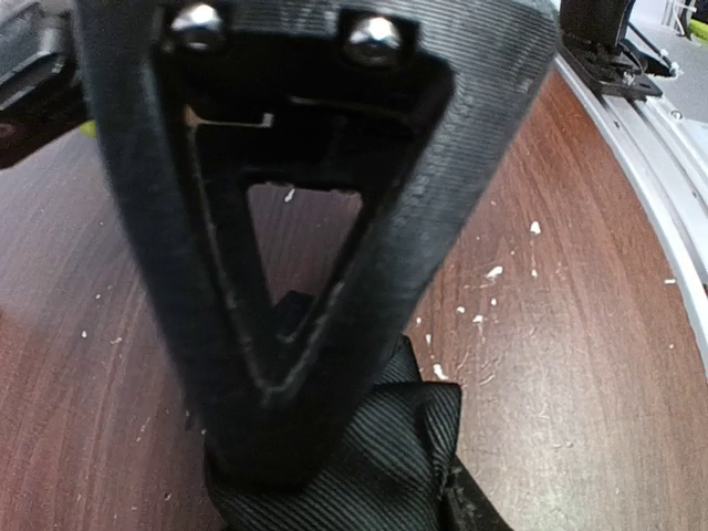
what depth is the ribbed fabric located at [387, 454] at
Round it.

Depth: 7 cm.

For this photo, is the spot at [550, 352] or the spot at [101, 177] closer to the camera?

The spot at [550, 352] sits closer.

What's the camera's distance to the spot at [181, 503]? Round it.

It's 10 cm away.

